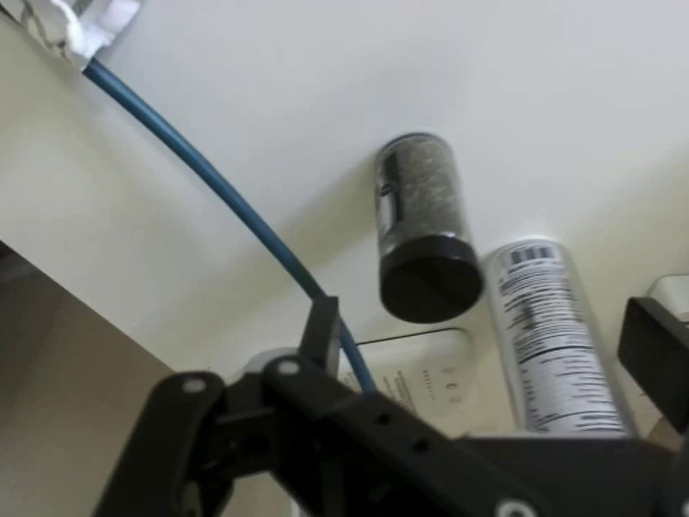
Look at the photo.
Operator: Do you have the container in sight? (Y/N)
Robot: Y
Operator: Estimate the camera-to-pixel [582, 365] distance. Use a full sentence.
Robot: Along the camera's viewing axis, pixel [582, 365] is 10.1 in out.
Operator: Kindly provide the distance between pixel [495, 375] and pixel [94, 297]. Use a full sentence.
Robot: The distance of pixel [495, 375] from pixel [94, 297] is about 11.9 in.
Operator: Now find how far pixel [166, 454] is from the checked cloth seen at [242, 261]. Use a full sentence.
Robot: I can't tell, because I don't see any checked cloth.
